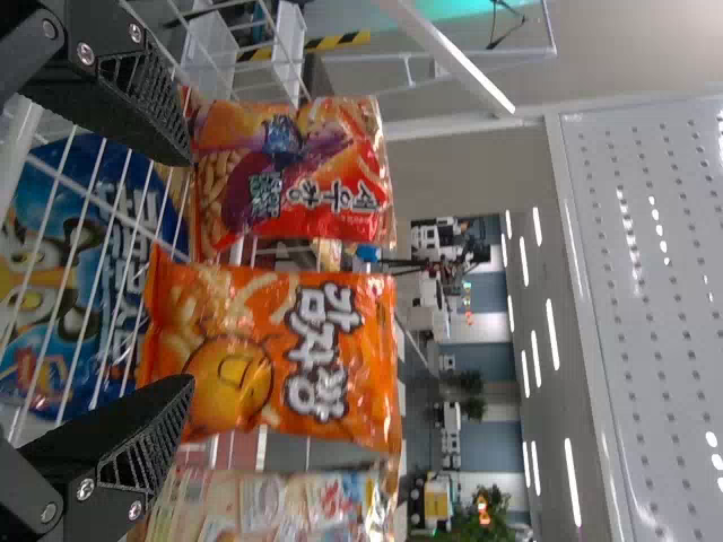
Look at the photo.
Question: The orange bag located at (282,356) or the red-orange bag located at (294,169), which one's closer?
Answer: The orange bag.

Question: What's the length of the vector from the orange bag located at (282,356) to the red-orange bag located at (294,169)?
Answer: 17.0 centimetres.

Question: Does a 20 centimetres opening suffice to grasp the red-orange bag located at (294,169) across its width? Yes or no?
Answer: Yes.

